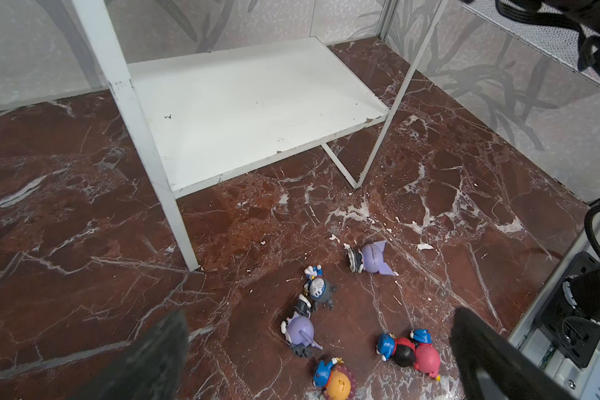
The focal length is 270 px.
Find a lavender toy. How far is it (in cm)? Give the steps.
Position in the image: (368, 258)
Endpoints: (349, 266), (383, 259)
Apparent span = √((383 - 349)² + (266 - 259)²) = 35 px
Physical span ≈ 4.9 cm
Depth = focal length × physical span / apparent span = 270 × 4.9 / 35 = 37.8 cm
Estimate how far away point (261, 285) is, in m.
0.365
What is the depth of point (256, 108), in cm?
32.6
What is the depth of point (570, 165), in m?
0.643
